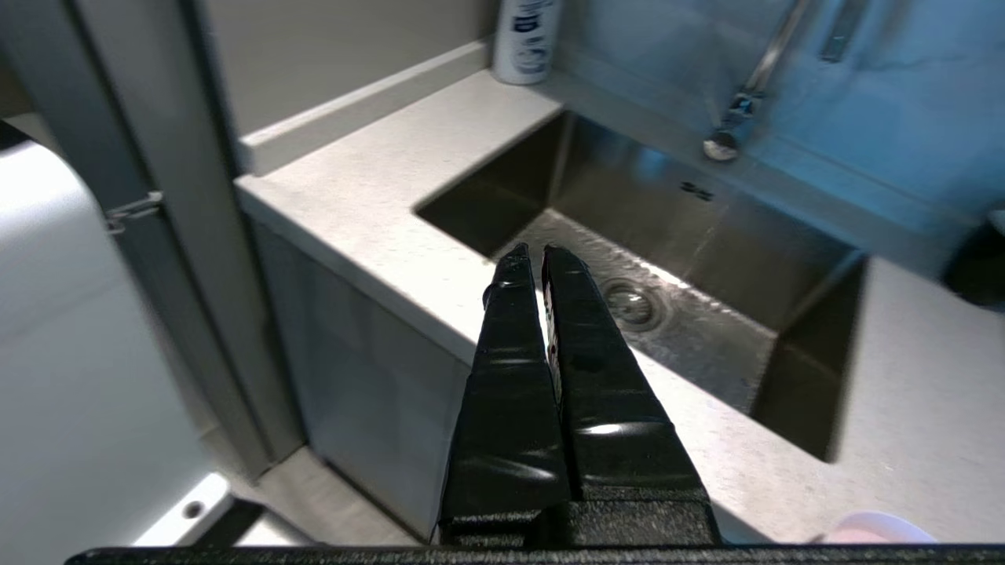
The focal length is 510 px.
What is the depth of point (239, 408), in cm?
96.5
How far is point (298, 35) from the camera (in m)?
0.553
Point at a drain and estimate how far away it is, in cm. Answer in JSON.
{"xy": [633, 307], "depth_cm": 84.2}
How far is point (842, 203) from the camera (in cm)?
75.5
